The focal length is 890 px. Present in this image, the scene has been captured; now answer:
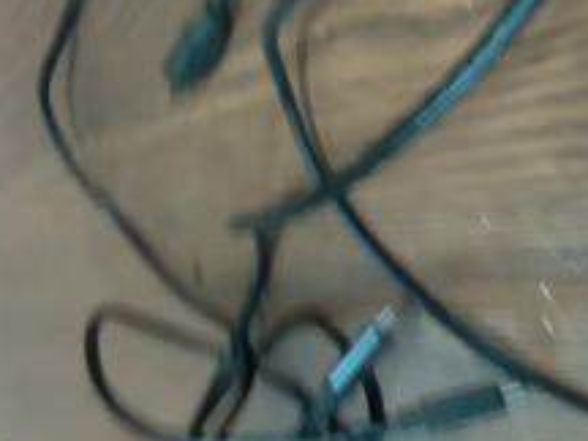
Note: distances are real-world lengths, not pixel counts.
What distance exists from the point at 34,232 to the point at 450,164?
0.37m

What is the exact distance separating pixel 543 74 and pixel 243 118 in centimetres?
12.7

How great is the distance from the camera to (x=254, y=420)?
42.1cm

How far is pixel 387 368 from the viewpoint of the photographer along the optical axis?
0.972 ft

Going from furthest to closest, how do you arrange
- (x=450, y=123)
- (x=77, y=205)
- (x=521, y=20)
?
(x=77, y=205)
(x=450, y=123)
(x=521, y=20)

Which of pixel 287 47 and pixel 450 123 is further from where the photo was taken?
pixel 287 47

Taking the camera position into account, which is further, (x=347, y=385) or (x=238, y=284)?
(x=238, y=284)

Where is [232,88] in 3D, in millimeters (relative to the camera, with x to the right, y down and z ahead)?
(-18, -41, 281)

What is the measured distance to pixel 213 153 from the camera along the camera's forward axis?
315 mm

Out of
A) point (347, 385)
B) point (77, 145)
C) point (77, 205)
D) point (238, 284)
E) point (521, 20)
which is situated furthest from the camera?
point (77, 205)

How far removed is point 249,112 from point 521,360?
113 mm

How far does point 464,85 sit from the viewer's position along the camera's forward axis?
0.653 feet

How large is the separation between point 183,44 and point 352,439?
162 mm

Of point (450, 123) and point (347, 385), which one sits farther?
point (347, 385)

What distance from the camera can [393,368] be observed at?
29.4cm

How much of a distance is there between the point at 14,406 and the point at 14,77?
0.51m

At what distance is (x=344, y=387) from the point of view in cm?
32.0

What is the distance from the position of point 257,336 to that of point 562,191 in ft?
0.65

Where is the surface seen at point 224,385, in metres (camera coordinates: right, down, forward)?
(-0.028, 0.072, 0.407)

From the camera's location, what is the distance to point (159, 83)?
12.56 inches

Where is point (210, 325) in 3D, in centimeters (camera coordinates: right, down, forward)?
(-3.4, 4.5, 40.1)

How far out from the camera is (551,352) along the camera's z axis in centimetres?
22.5

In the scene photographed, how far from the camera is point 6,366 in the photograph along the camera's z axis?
2.721 feet
